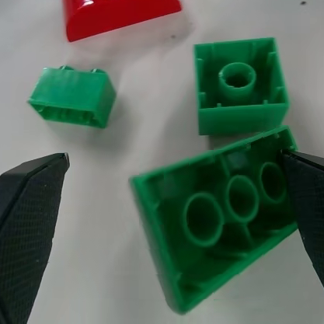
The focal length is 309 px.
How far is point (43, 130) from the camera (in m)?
0.146
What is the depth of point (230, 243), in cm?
9.0
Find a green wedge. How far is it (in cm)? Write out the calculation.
Pixel: (222, 223)
Endpoints: (206, 152), (246, 267)
Apparent span = sqrt((246 - 206)**2 + (267 - 152)**2) = 122 px
Actual span ~ 3.4 cm
Depth = focal length * actual span / apparent span = 309 * 3.4 / 122 = 8.6 cm
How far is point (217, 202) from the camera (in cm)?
9.0
